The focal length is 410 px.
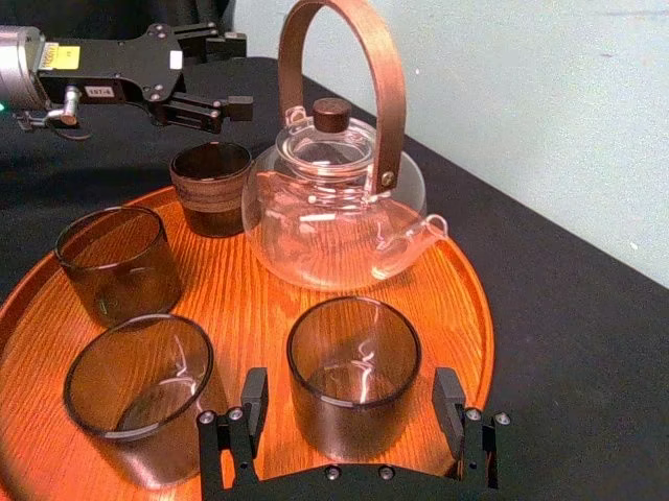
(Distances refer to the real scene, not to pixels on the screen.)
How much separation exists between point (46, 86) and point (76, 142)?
238 millimetres

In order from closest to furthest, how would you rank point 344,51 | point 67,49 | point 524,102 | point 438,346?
point 438,346 → point 67,49 → point 524,102 → point 344,51

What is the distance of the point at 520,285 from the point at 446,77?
0.853 feet

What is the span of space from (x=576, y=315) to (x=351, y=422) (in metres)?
0.21

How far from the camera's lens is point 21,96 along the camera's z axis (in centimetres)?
29.4

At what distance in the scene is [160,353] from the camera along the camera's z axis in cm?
23.5

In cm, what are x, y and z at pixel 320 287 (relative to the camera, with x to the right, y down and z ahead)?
(-1.2, 2.2, 29.9)

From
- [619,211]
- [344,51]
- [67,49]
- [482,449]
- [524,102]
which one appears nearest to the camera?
[482,449]

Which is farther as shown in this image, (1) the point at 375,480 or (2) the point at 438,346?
(2) the point at 438,346

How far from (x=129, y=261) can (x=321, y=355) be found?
0.13 meters

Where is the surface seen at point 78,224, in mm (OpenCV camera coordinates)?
(-176, -22, 278)

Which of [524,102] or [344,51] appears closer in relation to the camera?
[524,102]

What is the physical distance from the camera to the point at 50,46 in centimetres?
30.4

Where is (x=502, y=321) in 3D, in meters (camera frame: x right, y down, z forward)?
(0.120, 0.047, 0.297)

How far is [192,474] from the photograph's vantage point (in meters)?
0.21

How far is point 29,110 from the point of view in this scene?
1.021 feet

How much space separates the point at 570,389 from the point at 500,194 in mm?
231

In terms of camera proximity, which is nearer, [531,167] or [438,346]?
[438,346]

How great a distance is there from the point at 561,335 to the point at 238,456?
242 mm

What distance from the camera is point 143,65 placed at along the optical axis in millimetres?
311

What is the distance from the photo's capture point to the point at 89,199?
41.2 centimetres

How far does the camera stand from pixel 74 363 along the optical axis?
7.50 inches

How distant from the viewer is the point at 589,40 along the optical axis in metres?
0.32
